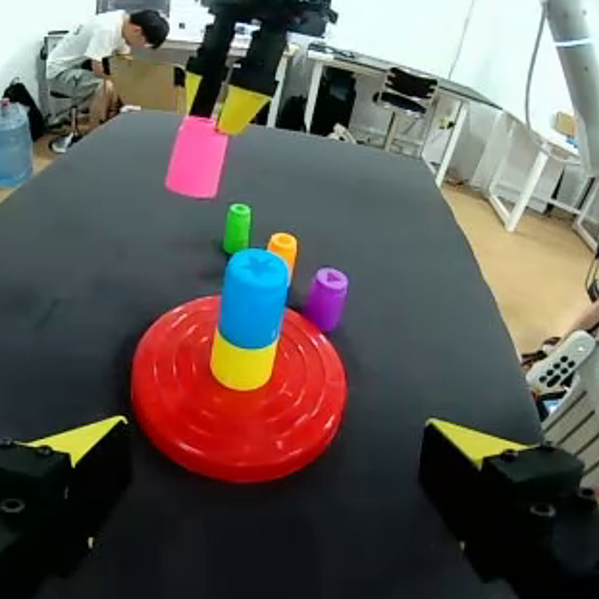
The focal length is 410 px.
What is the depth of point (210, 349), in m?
0.317
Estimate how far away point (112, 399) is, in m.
0.288
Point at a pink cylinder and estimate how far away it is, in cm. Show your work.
Location: (199, 153)
Edge pixels: (189, 195), (205, 119)
Size in the image = √((205 − 189)² + (195 − 119)²) = 78 px
Real size ≈ 5.7 cm
Distance from the camera = focal length × real size / size in the image = 410 × 5.7 / 78 = 30.0 cm
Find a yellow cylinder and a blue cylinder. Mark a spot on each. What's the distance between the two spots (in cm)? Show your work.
Yellow cylinder: pixel (241, 368), depth ≈ 27.9 cm
Blue cylinder: pixel (259, 278), depth ≈ 24.1 cm
Gap in the image plane ≈ 6.5 cm
Depth gap = 27.9 − 24.1 = 3.8 cm
Distance = √(gap in the image plane² + depth gap²) = √(6.5² + 3.8²) = 7.5 cm
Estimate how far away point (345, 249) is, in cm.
51.7
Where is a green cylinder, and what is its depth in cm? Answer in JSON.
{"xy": [237, 234], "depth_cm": 45.0}
